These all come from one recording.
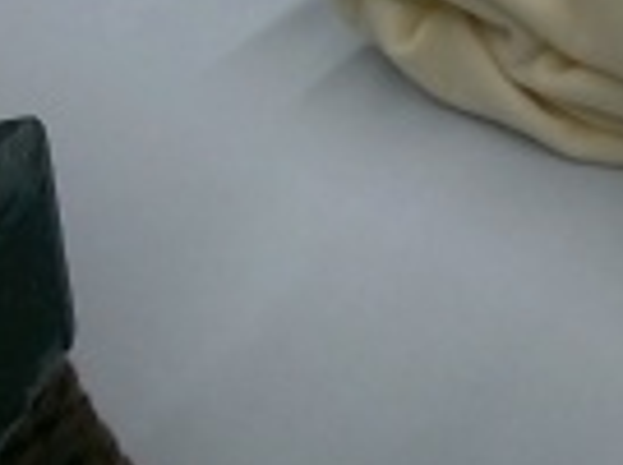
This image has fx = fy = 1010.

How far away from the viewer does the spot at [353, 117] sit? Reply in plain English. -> It's about 22.6 centimeters away.
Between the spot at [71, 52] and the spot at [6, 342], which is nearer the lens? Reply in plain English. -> The spot at [6, 342] is closest.
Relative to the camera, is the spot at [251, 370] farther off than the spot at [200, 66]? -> No.
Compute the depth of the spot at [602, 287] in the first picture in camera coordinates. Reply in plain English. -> Approximately 17.9 centimeters.
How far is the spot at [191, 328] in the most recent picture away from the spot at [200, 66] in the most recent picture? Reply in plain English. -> ~8.2 centimeters
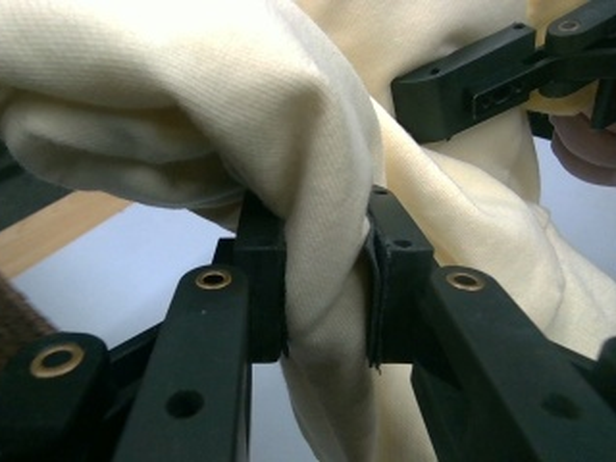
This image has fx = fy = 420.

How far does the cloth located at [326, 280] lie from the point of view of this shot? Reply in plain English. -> Looks like 8.2 centimeters.
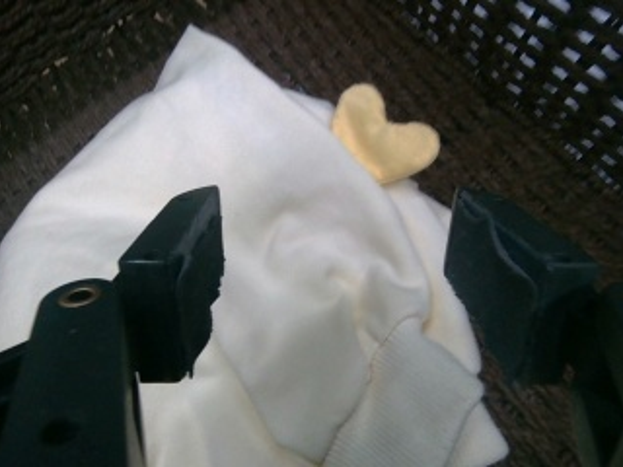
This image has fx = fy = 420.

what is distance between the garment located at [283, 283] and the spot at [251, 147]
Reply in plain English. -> The distance is about 5.7 centimeters.
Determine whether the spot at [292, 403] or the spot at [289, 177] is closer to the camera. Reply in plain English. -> Closer: the spot at [292, 403]
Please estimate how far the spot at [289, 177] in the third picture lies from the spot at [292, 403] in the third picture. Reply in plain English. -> Close to 8.1 centimeters.
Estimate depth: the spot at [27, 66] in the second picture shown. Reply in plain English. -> Its depth is about 6.4 centimeters.
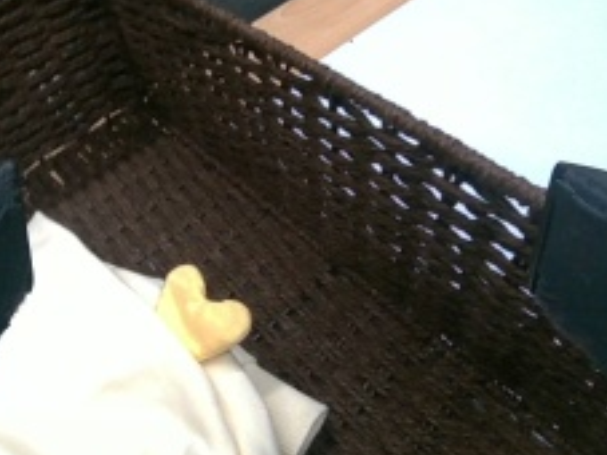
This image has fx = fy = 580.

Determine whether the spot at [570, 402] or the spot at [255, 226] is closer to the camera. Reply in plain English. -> The spot at [570, 402] is closer.
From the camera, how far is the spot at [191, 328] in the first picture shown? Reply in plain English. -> It's 19.2 centimeters away.
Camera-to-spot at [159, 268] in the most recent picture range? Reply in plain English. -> Roughly 30.1 centimeters.
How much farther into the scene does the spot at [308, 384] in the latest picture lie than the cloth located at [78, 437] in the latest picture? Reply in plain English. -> It's 5.0 centimeters farther away.
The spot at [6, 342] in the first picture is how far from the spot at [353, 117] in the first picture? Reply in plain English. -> They're about 15.1 centimeters apart.
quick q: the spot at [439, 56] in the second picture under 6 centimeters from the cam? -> No.
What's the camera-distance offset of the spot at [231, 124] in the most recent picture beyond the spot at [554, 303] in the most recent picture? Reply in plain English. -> It's 19.4 centimeters farther away.
